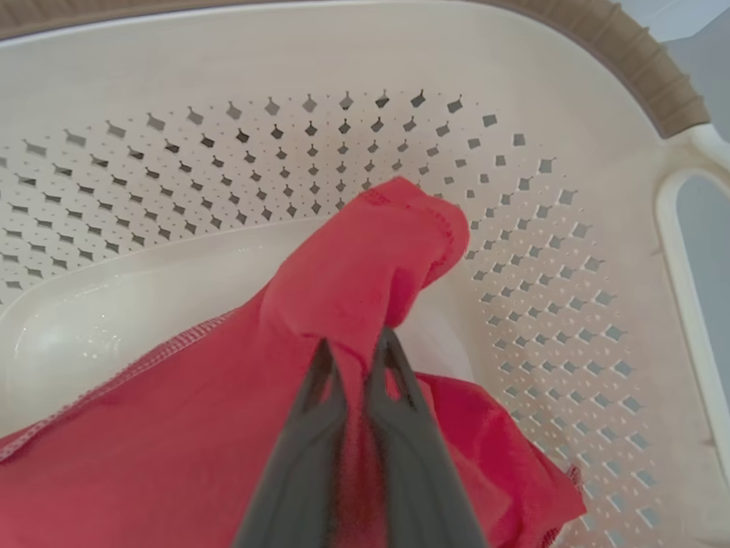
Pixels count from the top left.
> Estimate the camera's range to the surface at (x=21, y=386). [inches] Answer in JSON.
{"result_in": 8.4}
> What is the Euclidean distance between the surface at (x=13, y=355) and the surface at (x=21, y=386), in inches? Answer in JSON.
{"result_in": 0.6}
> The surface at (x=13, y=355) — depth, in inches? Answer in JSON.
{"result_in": 8.3}
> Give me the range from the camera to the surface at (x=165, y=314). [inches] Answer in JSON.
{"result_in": 8.6}
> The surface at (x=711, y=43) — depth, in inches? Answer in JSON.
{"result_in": 10.7}
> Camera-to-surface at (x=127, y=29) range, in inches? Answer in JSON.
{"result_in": 4.2}
